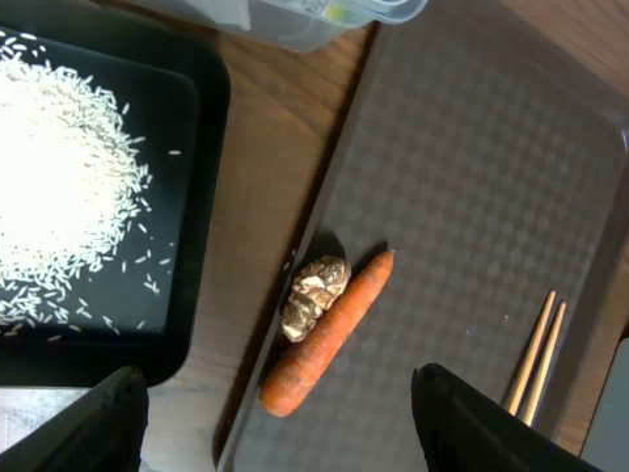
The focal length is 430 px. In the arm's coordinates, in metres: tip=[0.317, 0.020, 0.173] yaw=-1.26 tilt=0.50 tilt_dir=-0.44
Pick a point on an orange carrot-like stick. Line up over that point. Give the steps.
Orange carrot-like stick: at (294, 378)
Where the gripper would land: (177, 264)
Offset right in the image ≈ 0.068 m
Offset up in the image ≈ -0.071 m
Image right, in the arm's axes = (cos(yaw), sin(yaw)) = (cos(-1.26), sin(-1.26)) = (0.306, -0.952)
Image up, in the arm's axes = (-sin(yaw), cos(yaw)) = (0.952, 0.306)
Move = offset right × image right + offset up × image up = 0.068 × (0.306, -0.952) + (-0.071) × (0.952, 0.306) = (-0.047, -0.086) m
Target = tip + move = (0.317, 0.020) + (-0.047, -0.086) = (0.270, -0.066) m
Distance to move = √((-0.047)² + (-0.086)²) = 0.098 m
Lined up before moving (within 0.02 m)? 0.098 ≥ 0.02, so no
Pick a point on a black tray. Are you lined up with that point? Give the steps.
Black tray: at (163, 72)
Where the gripper would land: (177, 264)
Offset right in the image ≈ -0.008 m
Offset up in the image ≈ 0.114 m
Image right, in the arm's axes = (cos(yaw), sin(yaw)) = (cos(-1.26), sin(-1.26)) = (0.306, -0.952)
Image up, in the arm's axes = (-sin(yaw), cos(yaw)) = (0.952, 0.306)
Move = offset right × image right + offset up × image up = -0.008 × (0.306, -0.952) + 0.114 × (0.952, 0.306) = (0.106, 0.042) m
Target = tip + move = (0.317, 0.020) + (0.106, 0.042) = (0.423, 0.062) m
Distance to move = √(0.106² + 0.042²) = 0.114 m
Lined up (within 0.02 m)? 0.114 ≥ 0.02, so no
